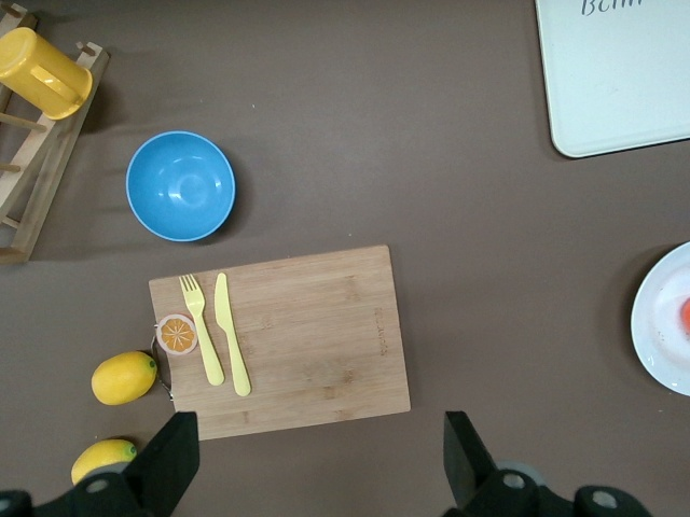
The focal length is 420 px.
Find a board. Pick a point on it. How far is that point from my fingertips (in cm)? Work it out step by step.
Where the fingertips would meet: pixel (322, 421), depth ≈ 16.4 cm
Board: pixel (314, 335), depth ≈ 57.2 cm
Forward = object depth − fingertip depth = 57.2 − 16.4 = 40.8 cm
Right of the fingertips ≈ -3.6 cm
Down from the fingertips ≈ 3.7 cm
Total distance = √(forward² + right² + down²) = √(40.8² + (-3.6)² + 3.7²) = 41.1 cm
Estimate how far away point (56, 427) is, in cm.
60.2
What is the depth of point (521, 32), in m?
0.54
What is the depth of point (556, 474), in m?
0.61
